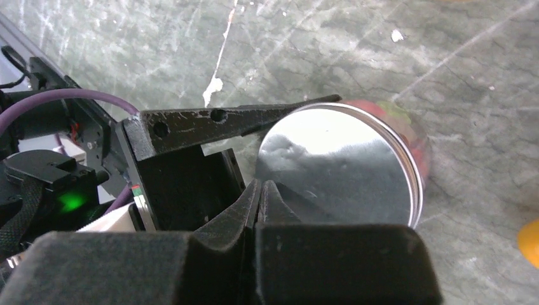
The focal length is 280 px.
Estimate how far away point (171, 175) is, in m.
0.14
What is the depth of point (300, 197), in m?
0.14
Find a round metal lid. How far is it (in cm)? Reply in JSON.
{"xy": [330, 152], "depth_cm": 12.6}
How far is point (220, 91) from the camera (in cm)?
23.9
